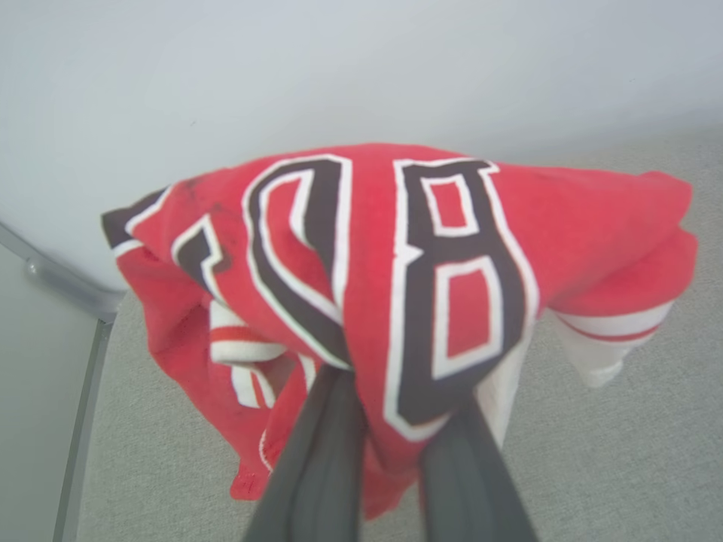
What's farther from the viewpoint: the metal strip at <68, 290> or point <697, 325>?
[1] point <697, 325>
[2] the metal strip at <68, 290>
2
